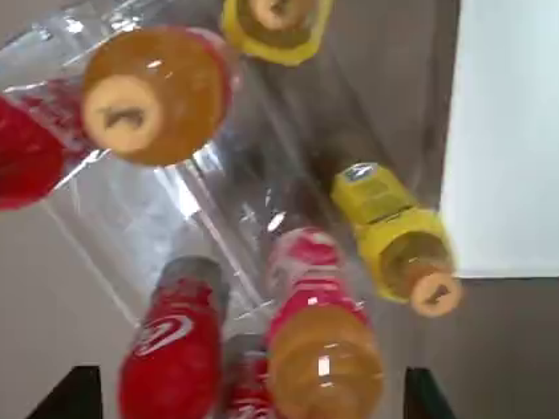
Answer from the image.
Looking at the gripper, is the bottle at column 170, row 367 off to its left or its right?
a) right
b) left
b
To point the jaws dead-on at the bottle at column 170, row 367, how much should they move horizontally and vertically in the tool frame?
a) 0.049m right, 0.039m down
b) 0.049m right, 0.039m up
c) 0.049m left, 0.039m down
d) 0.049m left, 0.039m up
c
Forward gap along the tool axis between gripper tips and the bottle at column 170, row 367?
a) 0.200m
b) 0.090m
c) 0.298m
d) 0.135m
b
